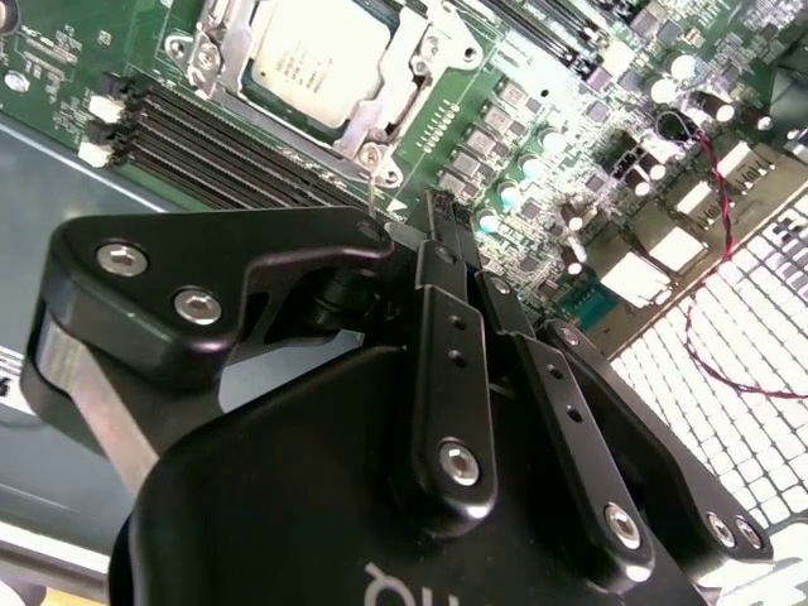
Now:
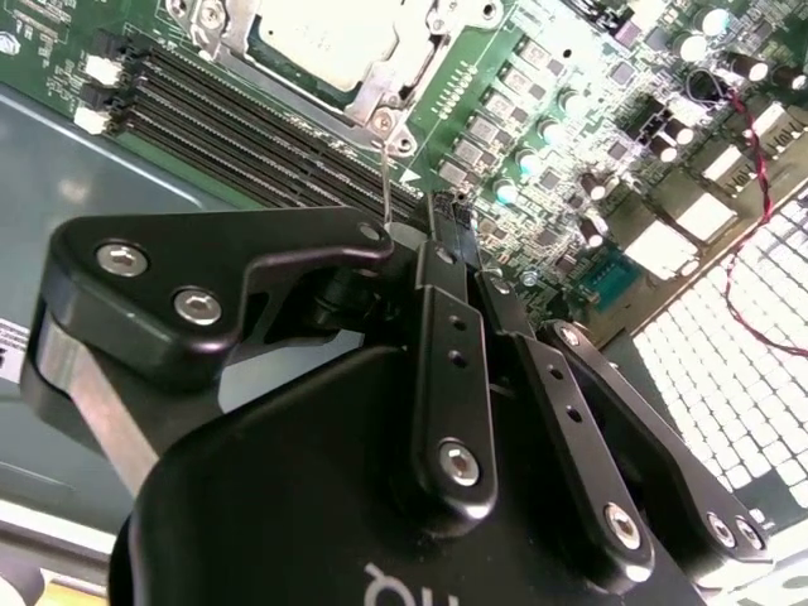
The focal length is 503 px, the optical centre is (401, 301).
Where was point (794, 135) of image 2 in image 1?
[761, 172]
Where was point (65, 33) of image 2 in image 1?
[70, 72]
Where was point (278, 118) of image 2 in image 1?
[270, 151]
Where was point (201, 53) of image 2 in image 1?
[198, 92]
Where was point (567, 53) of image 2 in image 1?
[544, 93]
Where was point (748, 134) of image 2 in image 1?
[715, 172]
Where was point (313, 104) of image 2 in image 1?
[304, 138]
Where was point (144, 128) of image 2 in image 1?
[144, 159]
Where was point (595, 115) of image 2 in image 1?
[572, 150]
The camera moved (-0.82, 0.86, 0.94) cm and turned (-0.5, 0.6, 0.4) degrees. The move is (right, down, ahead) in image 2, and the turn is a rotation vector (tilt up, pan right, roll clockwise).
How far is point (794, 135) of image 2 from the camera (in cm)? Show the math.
Same point in image 1: (761, 172)
Lens distortion: small
With the camera's turn undone = (761, 172) rotated by (0.5, -0.6, -0.4) degrees = (753, 166)
Shift in x = 753 - 794 = -41 px
Pixels from centre = 753 - 401 = 352 px
Depth = (focal length * move right - pixels from centre * move ahead) / shift = (503 * (-0.82) - 352 * 0.94) / (-41) = (-412.46 - 330.88) / (-41) = -743.34 / (-41) = 18.1 cm
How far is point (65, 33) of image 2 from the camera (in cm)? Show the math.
Same point in image 1: (70, 72)
Lens distortion: small
With the camera's turn undone = (70, 72) rotated by (0.5, -0.6, -0.4) degrees = (59, 67)
Shift in y = 67 - 33 = 34 px
Pixels from centre = 67 - 301 = -234 px
Depth = (focal length * move down - pixels from centre * move ahead) / shift = (503 * 0.86 - (-234) * 0.94) / 34 = (432.58 - (-219.96)) / 34 = 652.54 / 34 = 19.2 cm
